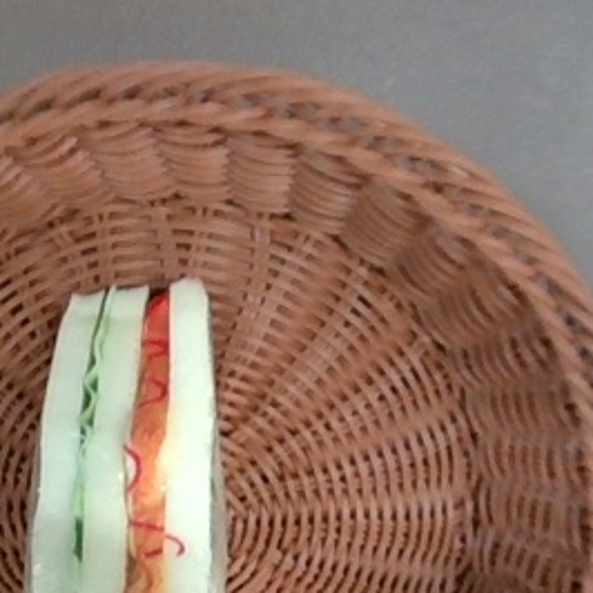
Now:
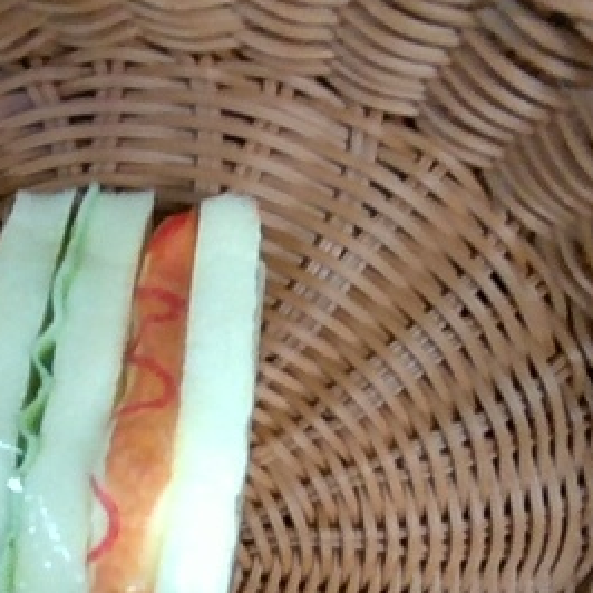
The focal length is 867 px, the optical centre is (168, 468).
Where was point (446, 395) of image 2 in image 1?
[347, 376]
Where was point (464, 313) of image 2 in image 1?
[346, 323]
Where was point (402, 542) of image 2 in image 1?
[342, 479]
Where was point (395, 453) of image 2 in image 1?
[323, 420]
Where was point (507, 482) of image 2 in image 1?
[402, 427]
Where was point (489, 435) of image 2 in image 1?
[381, 398]
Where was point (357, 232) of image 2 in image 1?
[269, 286]
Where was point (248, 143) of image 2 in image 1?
[192, 246]
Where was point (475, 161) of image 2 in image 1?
[332, 231]
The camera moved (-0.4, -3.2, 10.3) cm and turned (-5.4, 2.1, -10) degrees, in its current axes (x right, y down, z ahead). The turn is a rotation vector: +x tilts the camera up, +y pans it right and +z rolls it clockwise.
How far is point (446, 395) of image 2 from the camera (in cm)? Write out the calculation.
Same point in image 1: (347, 376)
Lens distortion: small
Without the rotation = (347, 376) rotated by (5.4, -2.1, 10) degrees = (337, 324)
Shift in x = 337 − 446 = -109 px
Pixels from centre = 337 − 168 = 169 px
Depth = (focal length × move right − pixels from centre × move ahead) / shift = (867 × (-0.4) − 169 × 10.3) / (-109) = (-346.8 − 1740.7) / (-109) = -2087.5 / (-109) = 19.2 cm
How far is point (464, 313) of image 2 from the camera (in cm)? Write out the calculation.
Same point in image 1: (346, 323)
Lens distortion: small
Without the rotation = (346, 323) rotated by (5.4, -2.1, 10) degrees = (346, 270)
Shift in x = 346 − 464 = -118 px
Pixels from centre = 346 − 168 = 178 px
Depth = (focal length × move right − pixels from centre × move ahead) / shift = (867 × (-0.4) − 178 × 10.3) / (-118) = (-346.8 − 1833.4) / (-118) = -2180.2 / (-118) = 18.5 cm
